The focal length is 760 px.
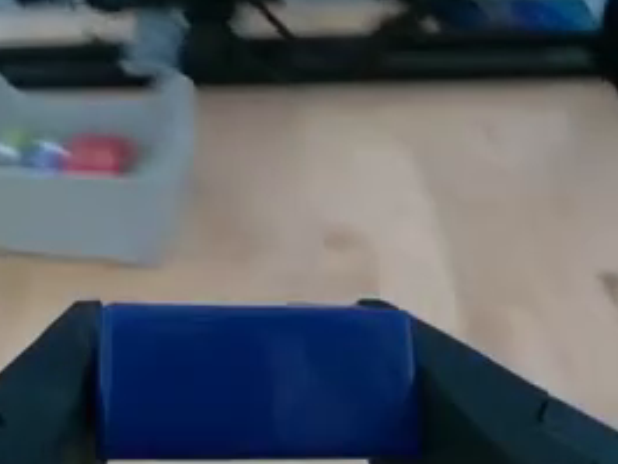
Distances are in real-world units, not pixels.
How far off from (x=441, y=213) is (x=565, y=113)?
0.610ft

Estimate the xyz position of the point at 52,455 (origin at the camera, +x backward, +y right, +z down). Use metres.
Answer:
(-0.064, -0.022, 0.020)

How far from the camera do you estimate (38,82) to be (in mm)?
691

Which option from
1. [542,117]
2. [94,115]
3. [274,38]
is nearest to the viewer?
[94,115]

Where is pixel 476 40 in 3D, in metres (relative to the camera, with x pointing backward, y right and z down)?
(-0.761, 0.157, -0.185)

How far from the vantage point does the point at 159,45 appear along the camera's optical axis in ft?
2.355

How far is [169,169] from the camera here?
50.1 centimetres

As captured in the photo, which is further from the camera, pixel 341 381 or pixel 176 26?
pixel 176 26

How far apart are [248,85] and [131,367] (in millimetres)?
654

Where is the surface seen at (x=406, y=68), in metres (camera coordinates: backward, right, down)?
(-0.724, 0.087, -0.152)

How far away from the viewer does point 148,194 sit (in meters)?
0.483

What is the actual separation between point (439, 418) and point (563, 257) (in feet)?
1.625

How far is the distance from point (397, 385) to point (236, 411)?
18 millimetres

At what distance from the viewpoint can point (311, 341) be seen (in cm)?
9.3

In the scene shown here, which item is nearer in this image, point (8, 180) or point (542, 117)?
point (8, 180)

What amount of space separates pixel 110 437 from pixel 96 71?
66.4 cm

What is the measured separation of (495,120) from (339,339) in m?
0.620

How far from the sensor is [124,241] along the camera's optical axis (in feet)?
1.665

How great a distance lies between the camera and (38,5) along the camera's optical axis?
1.610ft

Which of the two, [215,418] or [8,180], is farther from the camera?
[8,180]

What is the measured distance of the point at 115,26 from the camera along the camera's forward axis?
0.787 metres

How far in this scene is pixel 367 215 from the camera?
1.895 feet

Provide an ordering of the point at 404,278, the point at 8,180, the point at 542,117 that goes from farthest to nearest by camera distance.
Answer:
the point at 542,117
the point at 404,278
the point at 8,180
